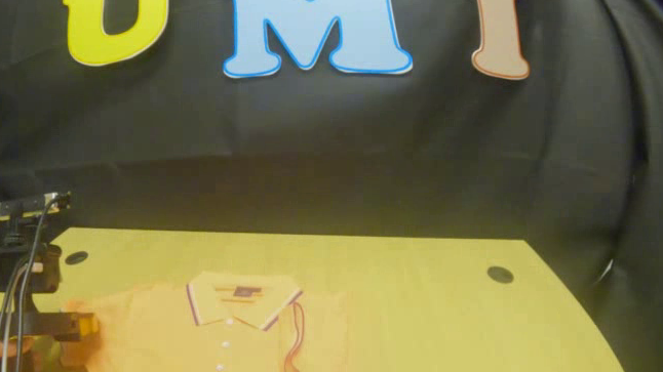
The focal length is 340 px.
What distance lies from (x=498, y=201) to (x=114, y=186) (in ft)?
2.79

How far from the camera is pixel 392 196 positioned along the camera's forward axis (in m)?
0.66

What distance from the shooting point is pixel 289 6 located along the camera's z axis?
555 millimetres

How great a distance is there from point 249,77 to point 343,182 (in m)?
0.29

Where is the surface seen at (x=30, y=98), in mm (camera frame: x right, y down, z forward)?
(-723, -308, 543)

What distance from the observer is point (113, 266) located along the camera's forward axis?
1.575 feet

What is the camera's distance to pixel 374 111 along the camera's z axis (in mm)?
614

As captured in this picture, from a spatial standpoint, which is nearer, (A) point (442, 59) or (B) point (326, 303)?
(B) point (326, 303)

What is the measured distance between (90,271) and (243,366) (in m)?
0.38

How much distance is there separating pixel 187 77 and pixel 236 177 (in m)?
0.26

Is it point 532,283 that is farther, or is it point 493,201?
point 493,201

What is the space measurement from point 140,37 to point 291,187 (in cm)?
49.3

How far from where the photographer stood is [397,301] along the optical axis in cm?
44.8

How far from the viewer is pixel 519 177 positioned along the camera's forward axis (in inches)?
25.42

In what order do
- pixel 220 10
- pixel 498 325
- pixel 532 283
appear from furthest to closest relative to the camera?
pixel 220 10, pixel 532 283, pixel 498 325

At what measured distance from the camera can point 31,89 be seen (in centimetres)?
53.8

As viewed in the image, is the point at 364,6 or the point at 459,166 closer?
the point at 364,6

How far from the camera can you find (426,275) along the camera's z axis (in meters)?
0.52

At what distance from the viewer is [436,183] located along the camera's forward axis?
2.139ft

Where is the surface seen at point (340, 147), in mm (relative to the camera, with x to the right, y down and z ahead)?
(18, -85, 630)

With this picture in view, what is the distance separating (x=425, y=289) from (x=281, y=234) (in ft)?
1.05

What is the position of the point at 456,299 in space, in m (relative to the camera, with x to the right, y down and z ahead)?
(0.201, 0.187, 0.457)

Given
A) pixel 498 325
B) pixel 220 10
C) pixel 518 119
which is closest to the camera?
pixel 498 325
